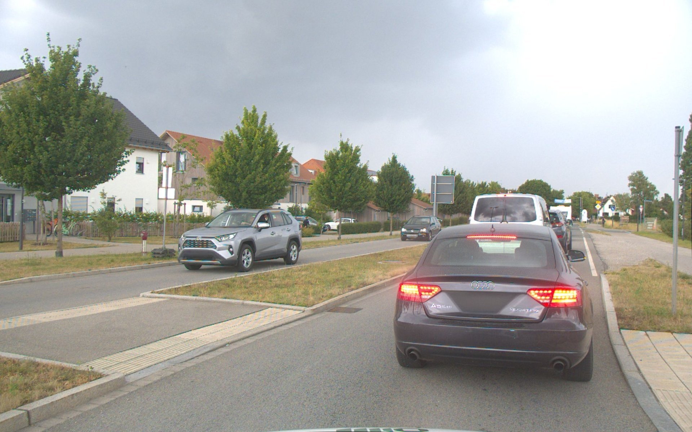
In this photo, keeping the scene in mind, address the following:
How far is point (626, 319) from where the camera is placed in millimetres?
7949

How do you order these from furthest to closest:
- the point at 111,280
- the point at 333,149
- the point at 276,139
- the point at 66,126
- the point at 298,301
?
1. the point at 333,149
2. the point at 276,139
3. the point at 66,126
4. the point at 111,280
5. the point at 298,301

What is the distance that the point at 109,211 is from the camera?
32964 mm

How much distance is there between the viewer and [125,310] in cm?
897

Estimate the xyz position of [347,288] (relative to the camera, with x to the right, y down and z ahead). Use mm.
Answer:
(-71, 1402, 11325)

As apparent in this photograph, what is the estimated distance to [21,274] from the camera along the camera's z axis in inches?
557

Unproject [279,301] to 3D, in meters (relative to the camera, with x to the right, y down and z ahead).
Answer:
(-1.20, 1.41, 9.66)

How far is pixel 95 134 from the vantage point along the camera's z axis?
19087 millimetres

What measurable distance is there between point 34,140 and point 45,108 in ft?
4.19

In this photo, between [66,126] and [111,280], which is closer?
[111,280]

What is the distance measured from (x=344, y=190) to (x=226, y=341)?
33593 mm

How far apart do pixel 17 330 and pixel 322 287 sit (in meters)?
5.50

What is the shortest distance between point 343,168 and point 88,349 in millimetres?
34551

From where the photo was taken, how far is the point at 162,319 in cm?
816

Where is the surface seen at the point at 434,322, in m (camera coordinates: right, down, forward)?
(0.72, 0.91, 5.03)

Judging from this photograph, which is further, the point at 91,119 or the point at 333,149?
the point at 333,149

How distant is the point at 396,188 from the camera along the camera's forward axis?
51.5 metres

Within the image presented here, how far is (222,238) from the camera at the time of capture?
15028 mm

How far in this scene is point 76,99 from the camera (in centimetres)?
1917

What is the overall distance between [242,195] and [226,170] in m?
1.52

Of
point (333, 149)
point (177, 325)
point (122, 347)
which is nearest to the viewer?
point (122, 347)

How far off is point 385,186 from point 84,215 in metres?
25.7

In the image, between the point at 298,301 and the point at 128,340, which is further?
the point at 298,301
